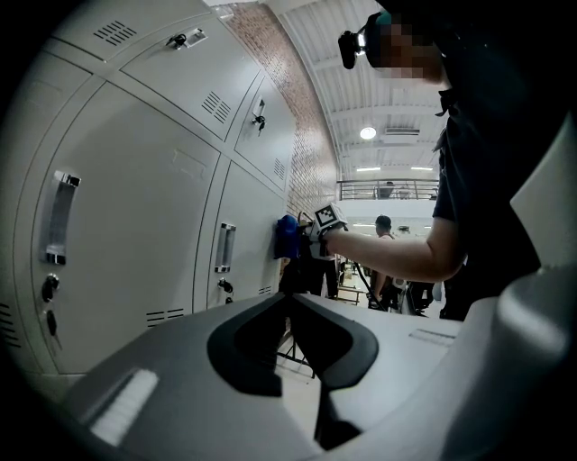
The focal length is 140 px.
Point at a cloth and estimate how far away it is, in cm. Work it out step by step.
Location: (287, 237)
Edges: (286, 215), (286, 257)
Apparent span = 257 − 215 = 42 px
True span ≈ 14.2 cm
Distance = focal length × true span / apparent span = 140 × 14.2 / 42 = 47.3 cm
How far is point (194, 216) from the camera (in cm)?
21.1
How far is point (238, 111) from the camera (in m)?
0.28
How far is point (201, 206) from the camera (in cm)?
22.2
